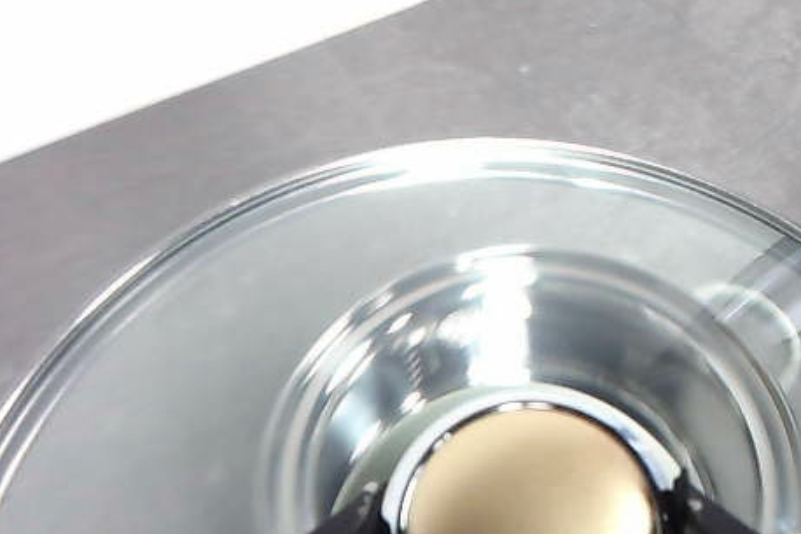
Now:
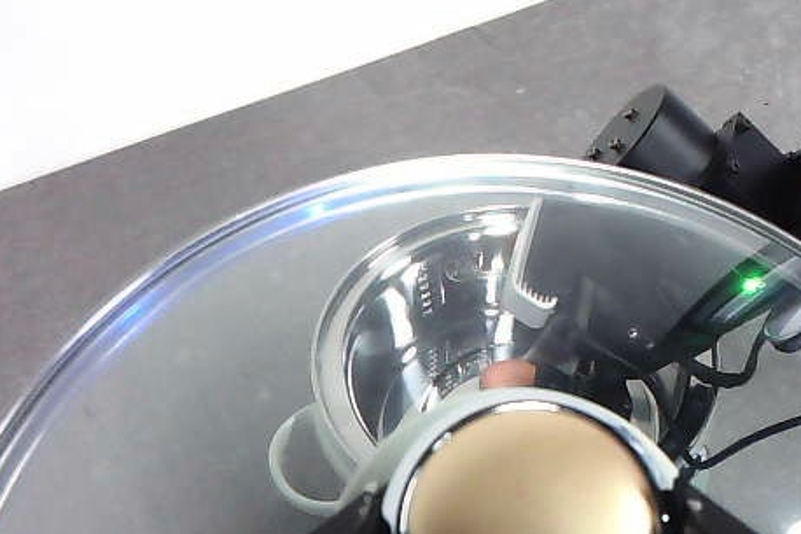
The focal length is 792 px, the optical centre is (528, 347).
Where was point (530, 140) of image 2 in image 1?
[537, 134]
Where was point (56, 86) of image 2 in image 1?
out of view
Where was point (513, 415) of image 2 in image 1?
moved
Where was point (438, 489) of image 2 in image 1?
moved
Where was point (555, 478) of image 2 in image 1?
moved
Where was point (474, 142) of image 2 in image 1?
[469, 137]
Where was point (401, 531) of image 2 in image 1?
moved
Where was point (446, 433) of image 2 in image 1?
moved
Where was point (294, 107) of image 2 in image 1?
[252, 90]
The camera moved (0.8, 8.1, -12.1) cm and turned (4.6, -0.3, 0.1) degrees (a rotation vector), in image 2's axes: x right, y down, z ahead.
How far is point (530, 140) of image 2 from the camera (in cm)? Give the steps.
Same point in image 1: (537, 134)
Lens distortion: small
Without the rotation = (537, 134) rotated by (-4.6, 0.3, -0.1) degrees = (541, 201)
Parallax in y = 201 - 140 = 61 px
Pixels from centre = 201 - 347 = -146 px
Depth = (focal length × move down - pixels from centre × move ahead) / parallax = (792 × 8.1 - (-146) × (-12.1)) / 61 = (6415.2 - 1766.6) / 61 = 4648.6 / 61 = 76.2 cm
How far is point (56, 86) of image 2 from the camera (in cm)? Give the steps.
Same point in image 1: out of view, so can't triangulate
Estimated depth ≈ 67.7 cm
